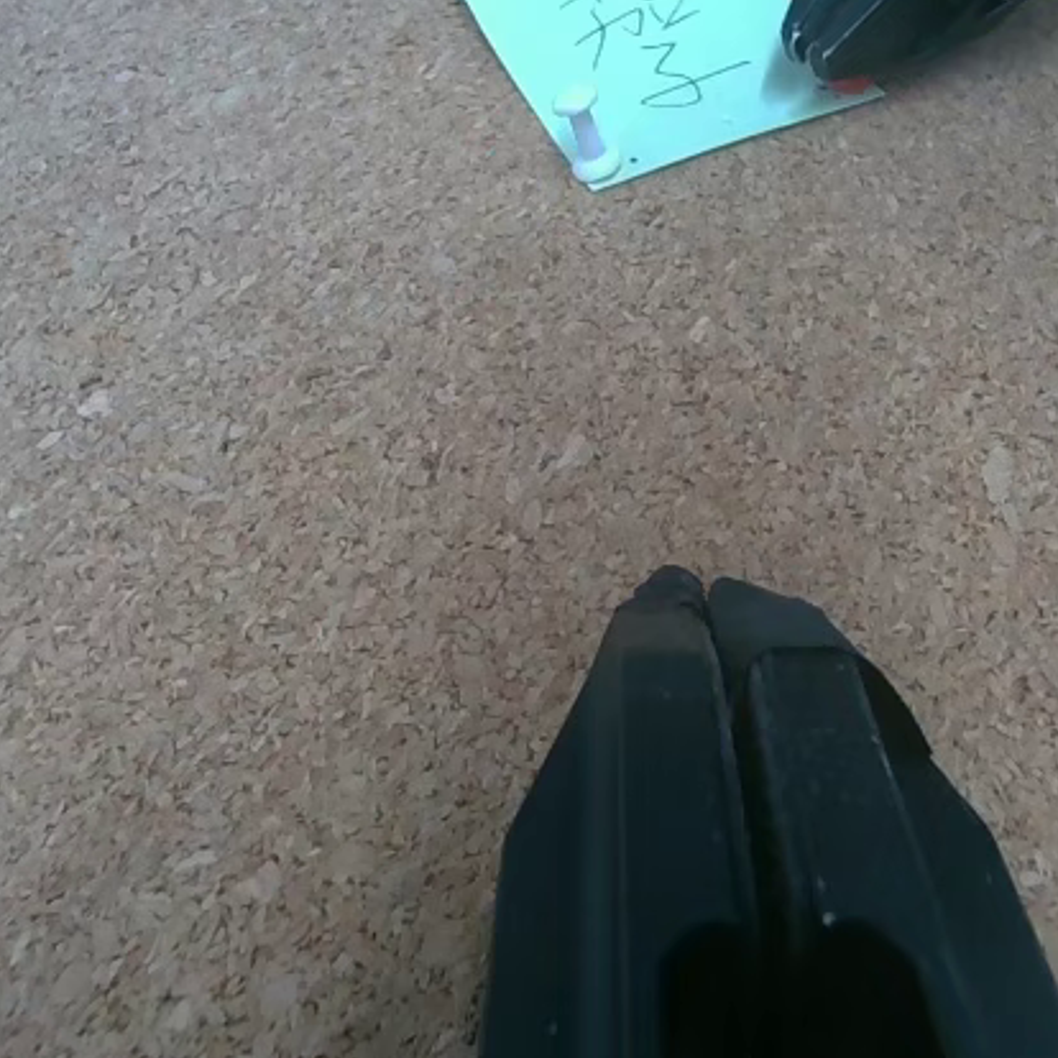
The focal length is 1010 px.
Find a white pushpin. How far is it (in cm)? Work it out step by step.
Location: (599, 159)
Opposite edges: (568, 88), (603, 181)
Size in pixels = sqrt((603 - 568)^2 + (181 - 88)^2) = 99 px
Physical size: about 1.4 cm
Depth = focal length * physical size / size in pixels = 1010 * 1.4 / 99 = 14.3 cm
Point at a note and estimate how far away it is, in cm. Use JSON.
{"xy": [655, 6], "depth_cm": 17.5}
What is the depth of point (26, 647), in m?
0.107
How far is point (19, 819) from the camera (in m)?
0.097
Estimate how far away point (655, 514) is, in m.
0.115
